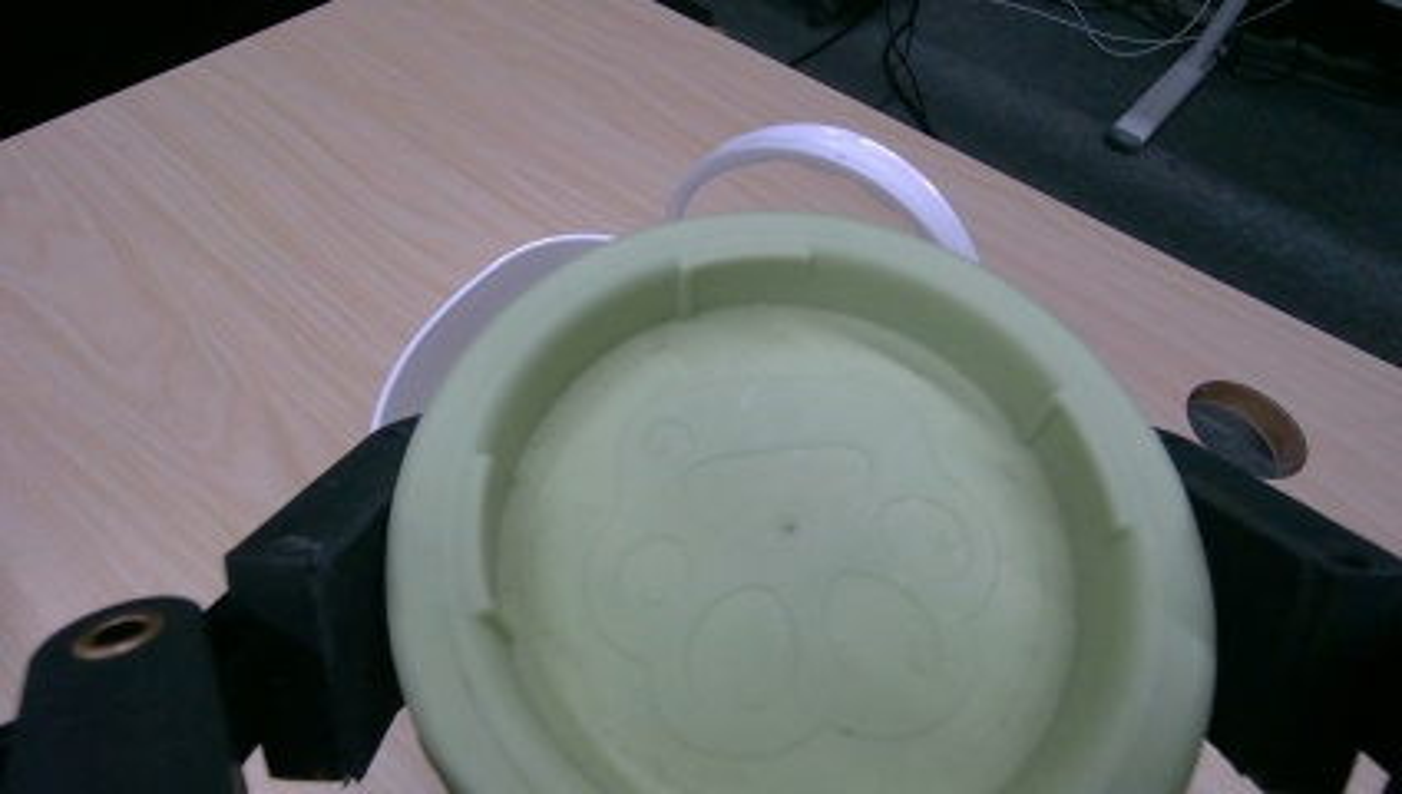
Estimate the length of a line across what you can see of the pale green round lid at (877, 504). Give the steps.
Actual span ≈ 7.4 cm
Endpoints: (395, 504), (1185, 504)
Apparent span = 1185 - 395 = 790 px
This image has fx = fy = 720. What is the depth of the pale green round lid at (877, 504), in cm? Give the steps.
Depth = focal length * actual span / apparent span = 720 * 7.4 / 790 = 6.7 cm
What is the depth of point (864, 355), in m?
0.081
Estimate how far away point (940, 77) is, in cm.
157.8
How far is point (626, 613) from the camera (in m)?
0.068
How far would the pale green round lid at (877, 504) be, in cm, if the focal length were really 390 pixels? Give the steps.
Depth = focal length * actual span / apparent span = 390 * 7.4 / 790 = 3.7 cm
